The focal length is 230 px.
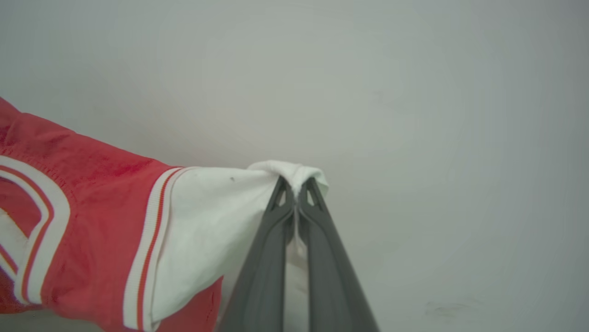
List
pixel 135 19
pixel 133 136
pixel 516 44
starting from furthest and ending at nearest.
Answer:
pixel 133 136 > pixel 135 19 > pixel 516 44

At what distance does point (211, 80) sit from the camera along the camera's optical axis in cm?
31.0

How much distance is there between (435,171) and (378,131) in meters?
0.10

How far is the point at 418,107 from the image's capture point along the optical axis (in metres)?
0.28

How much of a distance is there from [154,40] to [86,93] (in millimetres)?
177

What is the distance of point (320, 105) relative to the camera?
0.988 ft

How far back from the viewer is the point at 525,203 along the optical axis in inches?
11.65

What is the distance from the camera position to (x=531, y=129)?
0.26 m

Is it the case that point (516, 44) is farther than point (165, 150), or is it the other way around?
point (165, 150)

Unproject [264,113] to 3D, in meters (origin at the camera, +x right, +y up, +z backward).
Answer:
(-0.041, 0.072, -0.317)

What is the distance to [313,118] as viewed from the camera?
0.31 metres

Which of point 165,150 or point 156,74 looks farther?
point 165,150

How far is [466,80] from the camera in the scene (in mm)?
256

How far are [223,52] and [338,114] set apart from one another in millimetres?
173

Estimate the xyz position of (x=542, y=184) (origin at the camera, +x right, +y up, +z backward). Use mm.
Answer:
(329, -26, -278)

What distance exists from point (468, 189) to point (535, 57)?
0.17m

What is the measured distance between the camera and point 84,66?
33.8 cm

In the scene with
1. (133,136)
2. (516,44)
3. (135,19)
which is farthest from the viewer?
(133,136)

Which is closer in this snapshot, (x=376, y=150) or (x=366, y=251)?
(x=376, y=150)

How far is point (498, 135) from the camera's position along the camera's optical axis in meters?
0.27

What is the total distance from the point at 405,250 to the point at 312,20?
14.90 inches

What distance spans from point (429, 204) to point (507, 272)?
20.3 centimetres

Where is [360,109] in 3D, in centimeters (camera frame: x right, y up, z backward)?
(8.9, 7.2, -29.3)
